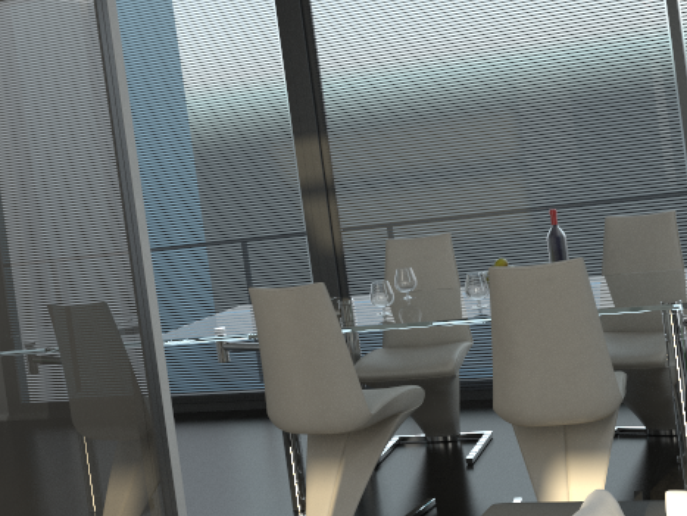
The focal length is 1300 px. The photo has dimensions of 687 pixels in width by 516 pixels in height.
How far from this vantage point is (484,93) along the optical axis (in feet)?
22.4

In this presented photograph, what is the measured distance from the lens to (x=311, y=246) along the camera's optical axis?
7282 millimetres

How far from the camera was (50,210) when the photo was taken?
3.44 meters

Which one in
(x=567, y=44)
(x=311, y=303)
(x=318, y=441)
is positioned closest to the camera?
(x=311, y=303)

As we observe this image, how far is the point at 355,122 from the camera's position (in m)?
7.12

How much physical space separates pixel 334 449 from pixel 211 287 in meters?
2.66

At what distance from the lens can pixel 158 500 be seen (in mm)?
3820

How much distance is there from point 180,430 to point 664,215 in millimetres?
2959

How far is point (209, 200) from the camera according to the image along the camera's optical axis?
7.48 metres

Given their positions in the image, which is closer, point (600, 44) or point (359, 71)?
point (600, 44)

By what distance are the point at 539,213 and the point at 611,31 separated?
99 centimetres

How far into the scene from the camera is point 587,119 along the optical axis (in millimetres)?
6652

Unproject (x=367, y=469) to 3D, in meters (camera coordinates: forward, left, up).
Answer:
(4.93, -0.08, -0.79)

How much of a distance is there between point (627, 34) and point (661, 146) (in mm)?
579

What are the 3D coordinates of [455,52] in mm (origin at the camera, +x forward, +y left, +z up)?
(6855, -587, 1084)

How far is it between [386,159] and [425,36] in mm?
699

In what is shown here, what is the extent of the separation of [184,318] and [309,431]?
2.91m

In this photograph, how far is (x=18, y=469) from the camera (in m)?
3.23

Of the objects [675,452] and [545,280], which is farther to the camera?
[675,452]

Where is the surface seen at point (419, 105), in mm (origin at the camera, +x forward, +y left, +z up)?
(6937, -406, 815)

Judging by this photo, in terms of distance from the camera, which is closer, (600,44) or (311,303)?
(311,303)

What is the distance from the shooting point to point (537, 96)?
265 inches

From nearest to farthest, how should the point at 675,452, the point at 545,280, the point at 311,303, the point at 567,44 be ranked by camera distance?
1. the point at 545,280
2. the point at 311,303
3. the point at 675,452
4. the point at 567,44
